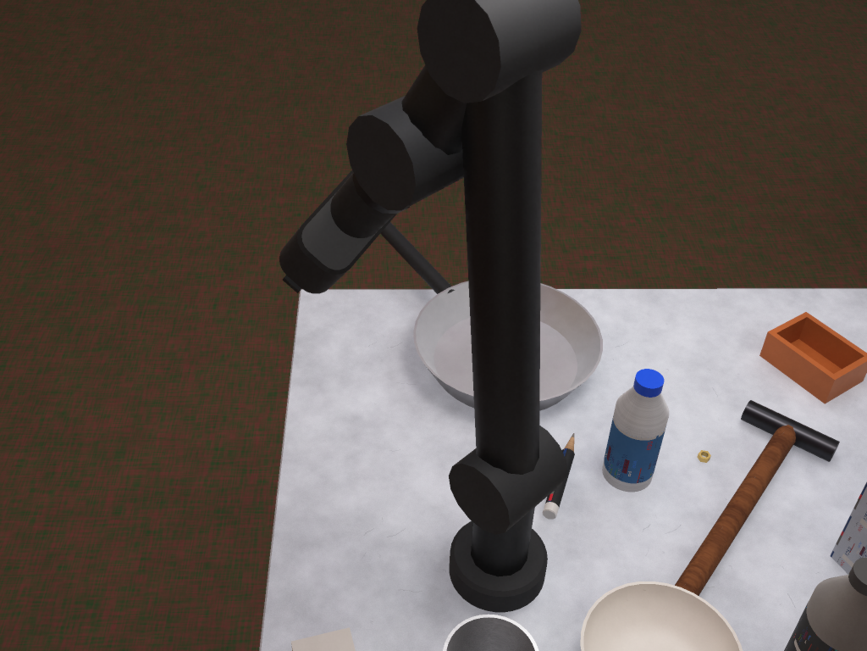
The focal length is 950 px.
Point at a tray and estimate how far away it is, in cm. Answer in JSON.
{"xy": [819, 350], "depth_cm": 126.0}
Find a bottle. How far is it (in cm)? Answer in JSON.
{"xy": [637, 433], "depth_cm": 101.8}
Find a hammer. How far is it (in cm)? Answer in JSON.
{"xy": [753, 487], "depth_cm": 105.6}
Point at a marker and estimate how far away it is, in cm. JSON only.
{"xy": [558, 494], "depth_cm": 105.4}
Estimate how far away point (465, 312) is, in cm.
129.3
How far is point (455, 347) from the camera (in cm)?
125.1
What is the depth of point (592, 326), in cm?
123.3
